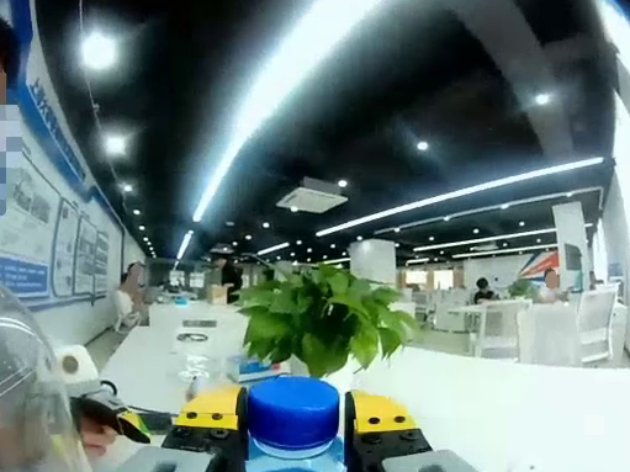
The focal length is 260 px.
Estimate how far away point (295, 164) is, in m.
3.337
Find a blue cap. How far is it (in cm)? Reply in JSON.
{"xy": [292, 410], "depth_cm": 8.6}
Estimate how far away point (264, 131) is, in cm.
271.8
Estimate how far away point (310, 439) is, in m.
0.084
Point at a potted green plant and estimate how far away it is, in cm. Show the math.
Position in the image: (319, 316)
Edges: (316, 267), (338, 368)
Apparent span = sqrt((338 - 316)**2 + (368 - 267)**2) = 103 px
Physical span ~ 20.0 cm
Distance = focal length * physical span / apparent span = 260 * 20.0 / 103 = 50.5 cm
